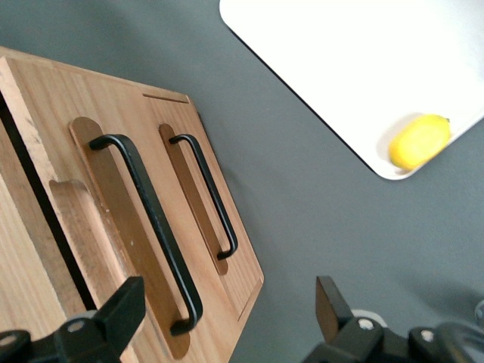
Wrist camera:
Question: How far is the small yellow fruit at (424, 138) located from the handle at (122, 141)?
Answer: roughly 34.9 centimetres

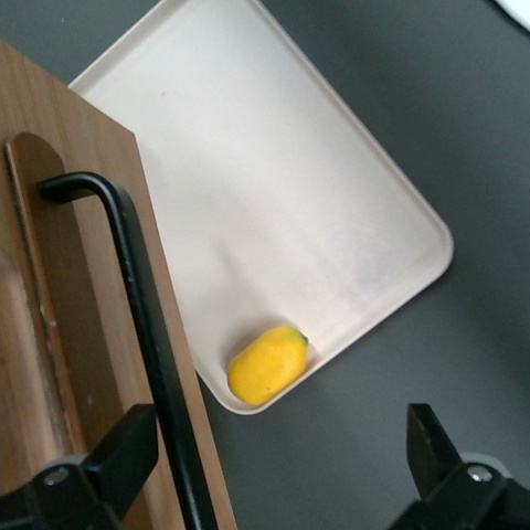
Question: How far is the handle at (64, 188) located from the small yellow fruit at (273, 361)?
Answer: roughly 23.5 centimetres

